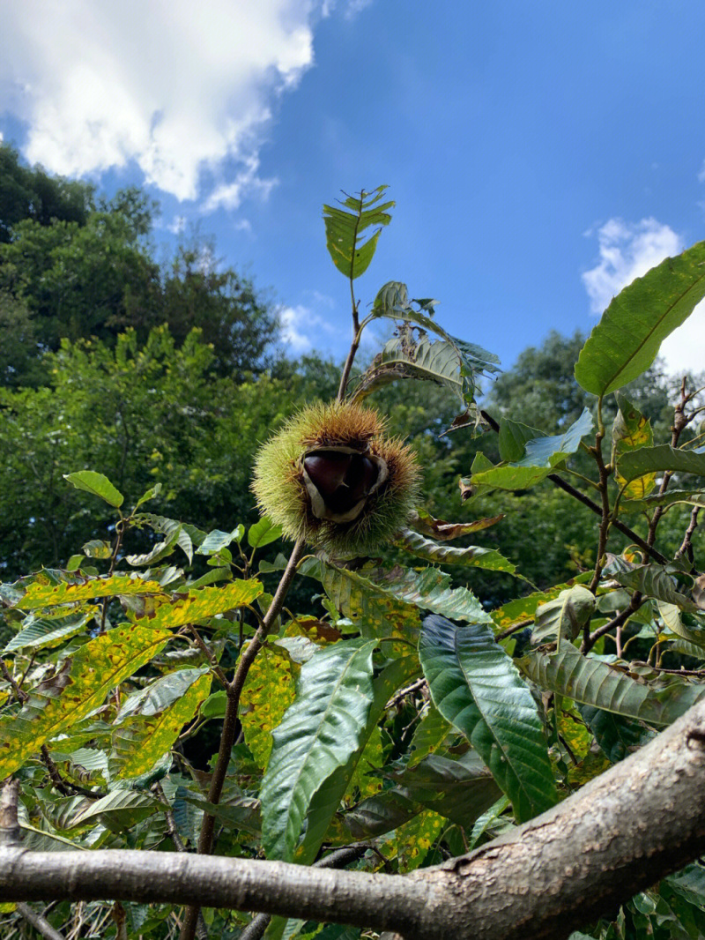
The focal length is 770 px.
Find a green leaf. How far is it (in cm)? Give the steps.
Pixel: (314, 740)
Edge pixels: (267, 856), (357, 640)
Apparent span = sqrt((357 - 267)^2 + (856 - 640)^2) = 234 px
Real span ≈ 10.6 cm
Depth = focal length * real span / apparent span = 770 * 10.6 / 234 = 34.9 cm
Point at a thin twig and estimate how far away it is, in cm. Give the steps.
Pixel: (613, 622)
Edge pixels: (580, 651), (642, 597)
Apparent span = sqrt((642 - 580)^2 + (651 - 597)^2) = 82 px
Real span ≈ 5.4 cm
Depth = focal length * real span / apparent span = 770 * 5.4 / 82 = 50.7 cm
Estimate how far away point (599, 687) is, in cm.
37.5
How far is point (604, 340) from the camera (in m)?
0.42
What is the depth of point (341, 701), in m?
0.36
